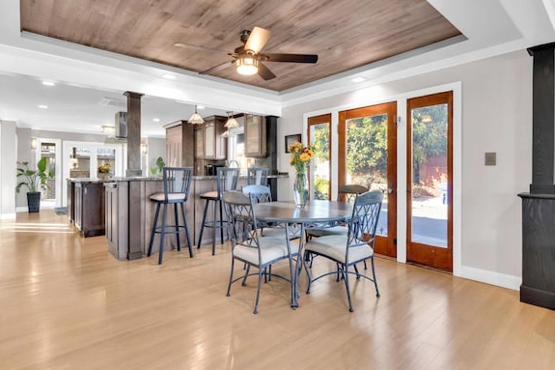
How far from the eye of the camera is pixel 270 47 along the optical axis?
130 inches

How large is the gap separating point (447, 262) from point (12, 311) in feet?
13.2

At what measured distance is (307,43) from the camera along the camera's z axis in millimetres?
3214

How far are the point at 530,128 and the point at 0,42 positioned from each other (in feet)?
16.0

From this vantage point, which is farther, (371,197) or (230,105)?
(230,105)

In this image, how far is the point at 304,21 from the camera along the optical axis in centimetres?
273

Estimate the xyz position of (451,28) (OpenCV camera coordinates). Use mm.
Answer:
(1574, -1419, 2865)

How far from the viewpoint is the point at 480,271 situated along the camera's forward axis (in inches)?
127

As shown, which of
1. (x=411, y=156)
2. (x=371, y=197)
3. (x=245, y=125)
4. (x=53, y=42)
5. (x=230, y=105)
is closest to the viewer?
(x=371, y=197)

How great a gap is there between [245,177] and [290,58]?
103 inches

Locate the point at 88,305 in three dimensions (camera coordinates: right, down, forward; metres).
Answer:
(-1.54, 0.98, 2.57)

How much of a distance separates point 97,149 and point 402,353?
33.8 feet

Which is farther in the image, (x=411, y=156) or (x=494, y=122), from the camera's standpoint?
(x=411, y=156)

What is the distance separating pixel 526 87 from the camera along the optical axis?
2.89 meters

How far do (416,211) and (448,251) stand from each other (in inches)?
21.4

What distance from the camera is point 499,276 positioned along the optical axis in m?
3.10

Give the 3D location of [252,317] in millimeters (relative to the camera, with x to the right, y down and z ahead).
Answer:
(-190, 994, 2402)

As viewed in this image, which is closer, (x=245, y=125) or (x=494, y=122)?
(x=494, y=122)

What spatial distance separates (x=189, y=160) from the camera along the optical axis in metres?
7.70

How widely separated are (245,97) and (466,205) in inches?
136

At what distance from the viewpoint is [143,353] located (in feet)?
6.31

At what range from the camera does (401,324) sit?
2.31m

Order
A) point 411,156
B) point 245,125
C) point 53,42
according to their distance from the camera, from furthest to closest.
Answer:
1. point 245,125
2. point 411,156
3. point 53,42
